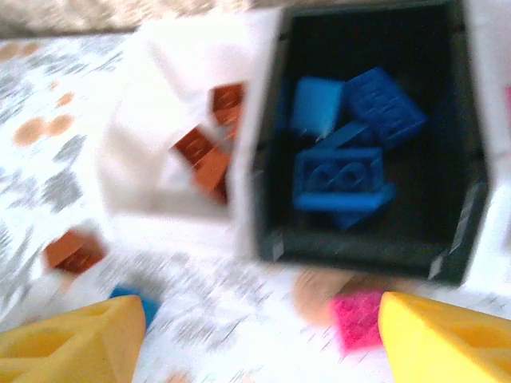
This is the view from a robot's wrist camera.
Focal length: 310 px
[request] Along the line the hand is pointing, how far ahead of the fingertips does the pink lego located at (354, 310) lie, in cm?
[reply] About 7 centimeters, forward only.
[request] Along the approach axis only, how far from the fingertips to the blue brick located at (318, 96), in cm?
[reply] Estimated 18 centimeters.
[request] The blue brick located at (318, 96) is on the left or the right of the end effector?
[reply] For the blue brick located at (318, 96), it's right.
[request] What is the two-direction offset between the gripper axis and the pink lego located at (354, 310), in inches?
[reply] To center the pink lego located at (354, 310) on the tool axis, the gripper moves 2 inches to the right and 3 inches down.
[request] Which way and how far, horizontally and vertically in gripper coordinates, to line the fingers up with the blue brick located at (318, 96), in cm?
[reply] Go 5 centimeters to the right and 4 centimeters up.
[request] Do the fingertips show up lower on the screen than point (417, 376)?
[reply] No.
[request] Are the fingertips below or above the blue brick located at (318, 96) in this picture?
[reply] In the picture, the fingertips are below the blue brick located at (318, 96).
